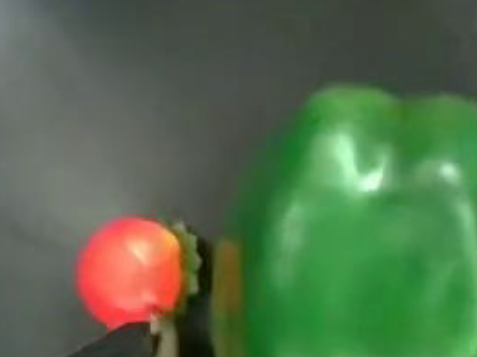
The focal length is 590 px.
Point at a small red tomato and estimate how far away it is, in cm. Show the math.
Position in the image: (133, 254)
Edge pixels: (78, 273), (182, 273)
Apparent size = 182 - 78 = 104 px
Actual size ≈ 2.9 cm
Depth = focal length × actual size / apparent size = 590 × 2.9 / 104 = 16.5 cm
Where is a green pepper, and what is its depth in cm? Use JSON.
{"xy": [370, 283], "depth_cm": 12.0}
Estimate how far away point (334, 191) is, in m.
0.121
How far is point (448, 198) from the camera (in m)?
0.120
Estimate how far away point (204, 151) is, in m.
0.189
